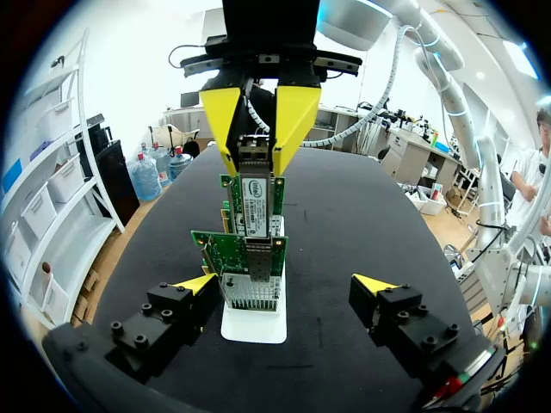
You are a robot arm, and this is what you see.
| depth excess of the spot at pixel <139, 181> over the spot at pixel <140, 244> | 107.6 cm |
| depth at the optical module at pixel <255, 156> | 8.1 cm |
| the spot at pixel <362, 159> camera depth | 66.3 cm |
| estimated depth of the spot at pixel <290, 91> | 9.2 cm |
